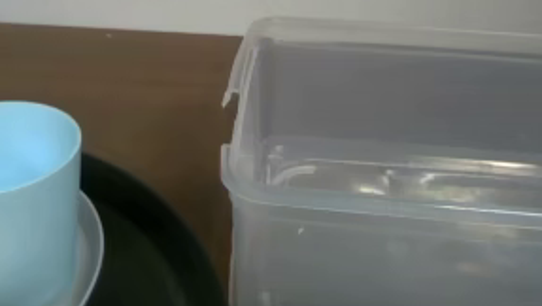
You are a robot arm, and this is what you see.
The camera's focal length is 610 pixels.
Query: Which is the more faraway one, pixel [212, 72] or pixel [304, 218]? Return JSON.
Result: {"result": "pixel [212, 72]"}
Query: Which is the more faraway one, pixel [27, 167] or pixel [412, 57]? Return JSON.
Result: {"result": "pixel [412, 57]"}
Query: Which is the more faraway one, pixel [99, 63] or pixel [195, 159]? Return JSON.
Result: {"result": "pixel [99, 63]"}
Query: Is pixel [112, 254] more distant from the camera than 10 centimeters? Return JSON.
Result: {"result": true}
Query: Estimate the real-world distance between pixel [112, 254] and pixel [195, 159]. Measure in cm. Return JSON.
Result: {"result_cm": 11.2}
